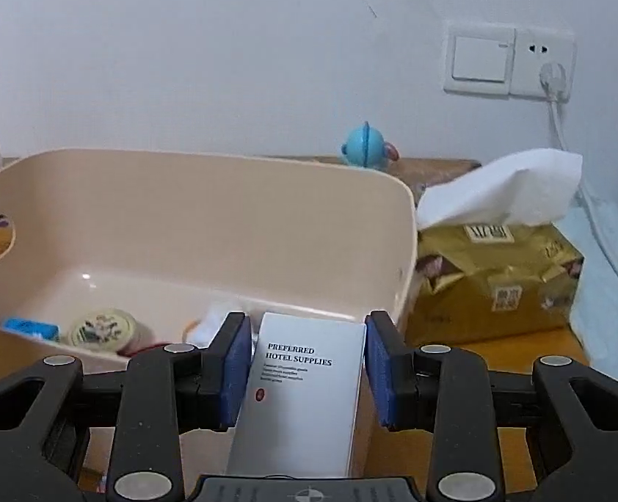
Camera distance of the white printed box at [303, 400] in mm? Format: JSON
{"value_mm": 128}

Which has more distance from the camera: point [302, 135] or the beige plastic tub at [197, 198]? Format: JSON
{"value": "point [302, 135]"}

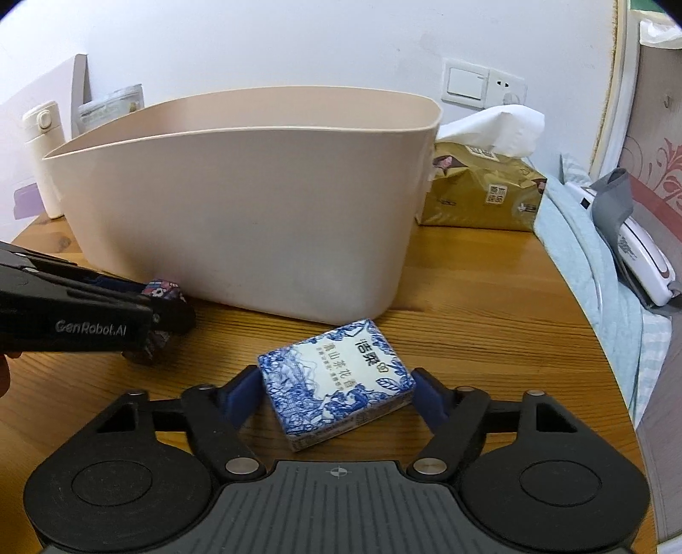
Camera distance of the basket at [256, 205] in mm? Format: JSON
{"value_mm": 129}

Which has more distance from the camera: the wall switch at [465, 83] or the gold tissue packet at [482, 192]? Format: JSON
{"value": "wall switch"}

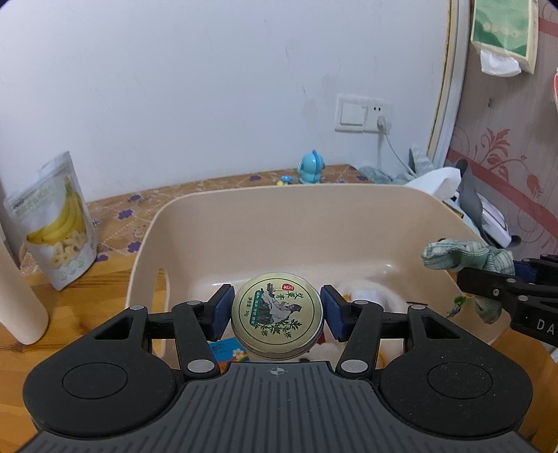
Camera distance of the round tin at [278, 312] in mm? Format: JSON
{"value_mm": 130}

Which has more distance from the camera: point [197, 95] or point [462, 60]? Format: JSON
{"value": "point [462, 60]"}

